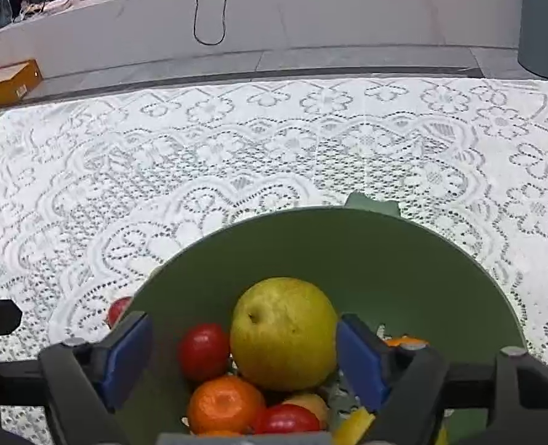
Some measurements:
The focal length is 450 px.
**Question:** Where in the image can you see a green bowl? If it isn't there, say none.
**Answer:** (314, 242)

**Question:** Does the spot at (345, 165) lie beyond 90 centimetres of the camera? (yes/no)
**Answer:** no

**Question:** Find a red fruit. Give the pixel, then the depth in centimetres. If it isn't there, say none.
**Answer:** (204, 351), 24.4 centimetres

**Question:** how far away is the spot at (483, 343) from the camera in this shot
Measure in centimetres.
**Answer:** 20.7

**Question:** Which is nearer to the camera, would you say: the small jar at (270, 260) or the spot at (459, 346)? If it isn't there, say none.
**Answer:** none

